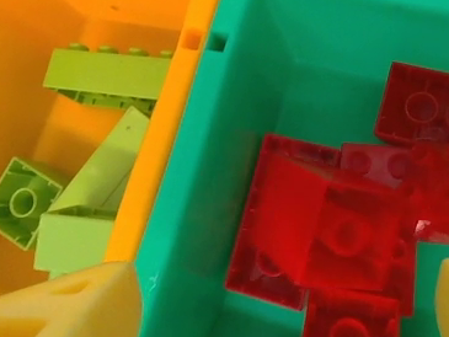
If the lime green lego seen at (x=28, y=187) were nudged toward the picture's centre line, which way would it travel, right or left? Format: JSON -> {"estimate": "right"}
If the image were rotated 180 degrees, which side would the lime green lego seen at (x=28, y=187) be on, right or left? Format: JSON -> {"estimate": "right"}
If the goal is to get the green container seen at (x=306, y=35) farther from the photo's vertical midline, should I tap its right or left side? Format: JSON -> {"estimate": "left"}
